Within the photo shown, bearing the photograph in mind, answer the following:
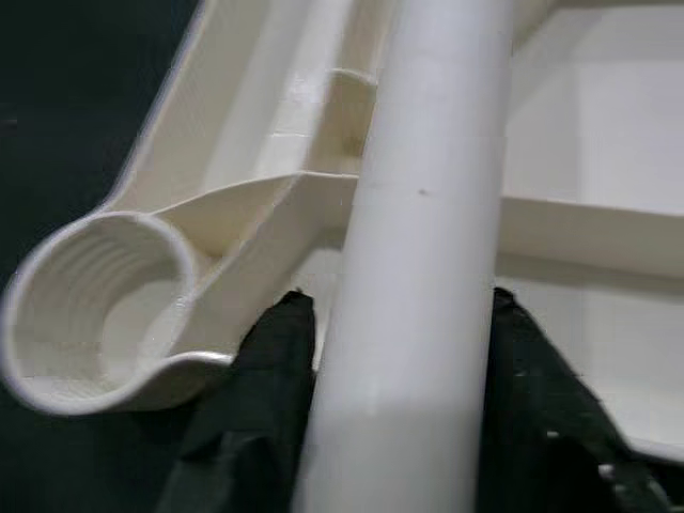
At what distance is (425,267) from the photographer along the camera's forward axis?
0.074m

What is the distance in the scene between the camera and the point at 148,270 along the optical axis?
0.131 meters

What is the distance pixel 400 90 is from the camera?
0.090 metres

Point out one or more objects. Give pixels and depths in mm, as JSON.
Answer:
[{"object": "leg", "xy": [428, 214], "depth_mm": 78}]

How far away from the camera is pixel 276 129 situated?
16.0 centimetres

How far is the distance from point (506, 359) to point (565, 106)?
4.11 inches

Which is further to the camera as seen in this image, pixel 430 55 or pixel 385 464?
pixel 430 55

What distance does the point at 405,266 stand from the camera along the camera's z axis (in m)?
0.074

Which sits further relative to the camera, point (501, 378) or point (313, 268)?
point (313, 268)

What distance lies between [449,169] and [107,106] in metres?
0.155

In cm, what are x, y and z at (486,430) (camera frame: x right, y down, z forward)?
(2.1, 2.8, 6.8)

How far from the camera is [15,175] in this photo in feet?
0.555

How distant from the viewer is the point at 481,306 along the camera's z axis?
75mm

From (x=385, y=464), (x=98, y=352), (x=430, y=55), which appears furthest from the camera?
(x=98, y=352)

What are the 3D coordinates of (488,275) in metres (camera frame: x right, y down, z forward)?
(0.025, 0.004, 0.080)

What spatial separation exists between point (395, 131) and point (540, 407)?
5.5cm

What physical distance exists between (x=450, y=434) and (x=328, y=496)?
0.020 metres

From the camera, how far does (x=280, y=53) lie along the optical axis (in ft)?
0.569
